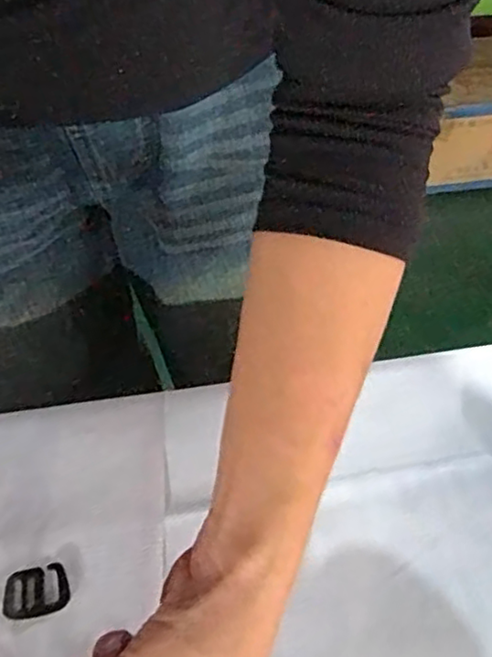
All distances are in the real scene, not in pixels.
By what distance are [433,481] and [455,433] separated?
39 mm

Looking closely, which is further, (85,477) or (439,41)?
(85,477)

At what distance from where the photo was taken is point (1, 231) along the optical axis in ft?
1.494

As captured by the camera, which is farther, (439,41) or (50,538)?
(50,538)

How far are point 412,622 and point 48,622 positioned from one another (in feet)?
0.646

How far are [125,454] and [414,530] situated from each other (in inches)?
7.38

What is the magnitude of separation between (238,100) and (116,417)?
0.748 ft

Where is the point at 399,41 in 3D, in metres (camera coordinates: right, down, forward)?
(0.066, -0.124, 0.257)

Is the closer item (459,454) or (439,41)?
(439,41)

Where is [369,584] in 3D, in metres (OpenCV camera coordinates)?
(0.073, 0.142, 0.372)

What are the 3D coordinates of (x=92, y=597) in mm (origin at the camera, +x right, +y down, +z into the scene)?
(-80, 145, 388)

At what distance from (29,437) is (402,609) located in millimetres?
257

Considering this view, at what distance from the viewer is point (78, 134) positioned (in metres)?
0.395

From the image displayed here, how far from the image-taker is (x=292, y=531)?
251 mm

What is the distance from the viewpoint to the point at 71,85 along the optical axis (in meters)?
0.376

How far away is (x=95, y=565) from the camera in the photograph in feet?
1.307

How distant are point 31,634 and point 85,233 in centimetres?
28.3

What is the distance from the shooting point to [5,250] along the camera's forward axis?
47.4cm

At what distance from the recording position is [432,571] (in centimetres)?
37.2

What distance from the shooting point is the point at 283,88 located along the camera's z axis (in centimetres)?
29.1

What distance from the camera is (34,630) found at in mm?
381
